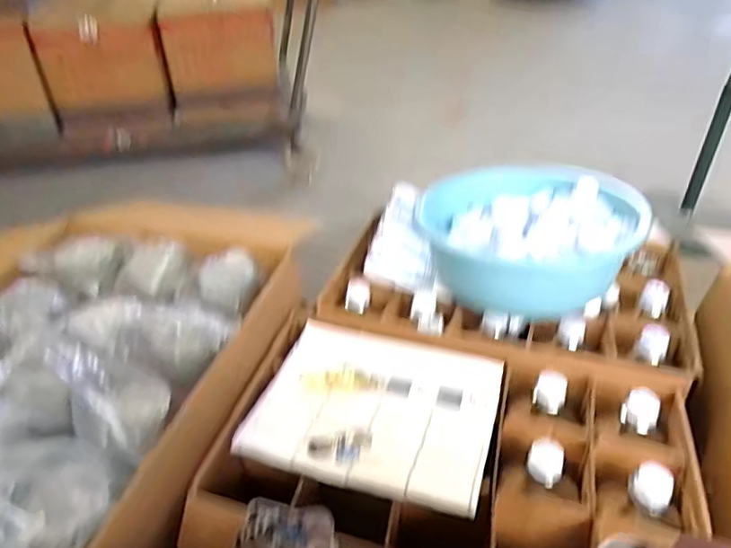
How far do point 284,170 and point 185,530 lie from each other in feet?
4.985

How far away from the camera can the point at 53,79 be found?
1.804m

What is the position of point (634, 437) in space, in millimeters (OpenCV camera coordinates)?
(363, 221, 760)

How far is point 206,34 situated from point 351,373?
140.9cm

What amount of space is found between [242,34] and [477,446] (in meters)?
1.554

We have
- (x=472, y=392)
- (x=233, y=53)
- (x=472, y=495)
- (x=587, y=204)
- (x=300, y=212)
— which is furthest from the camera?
(x=300, y=212)

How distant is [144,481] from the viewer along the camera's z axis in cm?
61.0

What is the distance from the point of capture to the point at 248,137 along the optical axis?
196.9 centimetres

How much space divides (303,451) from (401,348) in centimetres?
23.6

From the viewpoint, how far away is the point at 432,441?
713 millimetres

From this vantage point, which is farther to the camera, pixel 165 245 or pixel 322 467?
pixel 165 245

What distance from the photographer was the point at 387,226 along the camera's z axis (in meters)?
1.066

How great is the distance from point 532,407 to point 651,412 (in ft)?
0.498

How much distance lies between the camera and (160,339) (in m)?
0.788

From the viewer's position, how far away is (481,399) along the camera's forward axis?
0.769 metres

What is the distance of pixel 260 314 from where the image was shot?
855mm

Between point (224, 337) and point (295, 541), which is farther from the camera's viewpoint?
point (224, 337)

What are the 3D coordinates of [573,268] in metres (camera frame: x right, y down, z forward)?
(0.293, -0.008, 0.793)

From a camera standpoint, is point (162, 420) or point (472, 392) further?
point (472, 392)

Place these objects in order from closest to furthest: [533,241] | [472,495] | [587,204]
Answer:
[472,495] < [533,241] < [587,204]

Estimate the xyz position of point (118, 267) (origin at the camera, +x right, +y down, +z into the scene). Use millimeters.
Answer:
(-425, -12, 967)

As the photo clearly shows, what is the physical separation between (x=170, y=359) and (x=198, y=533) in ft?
0.763

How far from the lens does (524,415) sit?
80.8 centimetres
